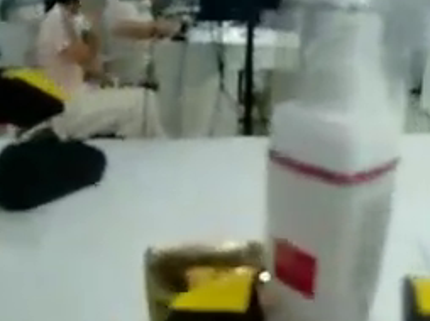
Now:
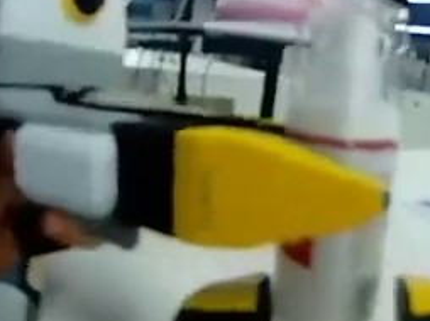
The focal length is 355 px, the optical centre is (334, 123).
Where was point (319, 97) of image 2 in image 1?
moved
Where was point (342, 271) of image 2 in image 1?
moved
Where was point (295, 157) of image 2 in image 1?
moved
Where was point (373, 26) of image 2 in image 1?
moved
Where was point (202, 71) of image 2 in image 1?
[276, 44]
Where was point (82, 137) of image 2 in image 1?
out of view
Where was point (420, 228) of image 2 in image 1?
out of view
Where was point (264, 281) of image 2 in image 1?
on the gripper
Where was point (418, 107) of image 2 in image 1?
out of view
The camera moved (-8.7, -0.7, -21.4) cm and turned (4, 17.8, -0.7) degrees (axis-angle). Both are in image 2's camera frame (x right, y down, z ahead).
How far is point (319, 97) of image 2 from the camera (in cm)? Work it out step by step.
Match in image 1: it moved, so can't triangulate
Depth by eye ≈ 9.2 cm
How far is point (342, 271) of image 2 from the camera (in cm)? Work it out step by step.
Match in image 1: it moved, so can't triangulate
Depth by eye ≈ 9.4 cm
